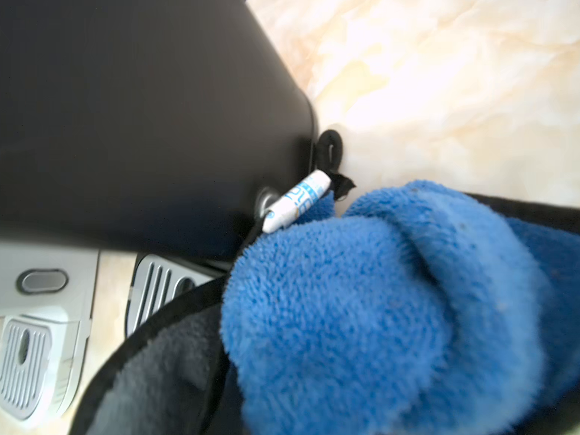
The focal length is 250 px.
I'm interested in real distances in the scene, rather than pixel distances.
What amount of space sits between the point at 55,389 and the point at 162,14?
29.5 centimetres

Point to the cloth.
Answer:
(362, 302)

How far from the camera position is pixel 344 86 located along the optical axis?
0.16 m

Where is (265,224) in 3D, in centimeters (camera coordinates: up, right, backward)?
(-0.2, -0.9, -8.7)

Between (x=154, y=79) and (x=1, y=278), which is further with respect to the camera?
(x=1, y=278)

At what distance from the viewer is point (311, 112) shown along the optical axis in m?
0.15

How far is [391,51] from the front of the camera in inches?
5.91

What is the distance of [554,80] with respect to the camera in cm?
12.0

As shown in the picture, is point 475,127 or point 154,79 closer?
point 154,79

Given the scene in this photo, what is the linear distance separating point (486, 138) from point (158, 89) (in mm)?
142

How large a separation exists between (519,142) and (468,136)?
1.9cm

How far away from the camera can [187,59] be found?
2.64 inches

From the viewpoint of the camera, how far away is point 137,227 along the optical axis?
0.06 metres

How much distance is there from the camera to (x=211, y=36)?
0.242ft

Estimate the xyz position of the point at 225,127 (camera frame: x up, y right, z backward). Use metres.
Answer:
(0.029, -0.023, -0.084)

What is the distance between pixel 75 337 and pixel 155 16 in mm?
272

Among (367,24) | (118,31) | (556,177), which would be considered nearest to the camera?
(118,31)

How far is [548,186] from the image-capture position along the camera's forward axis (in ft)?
0.38
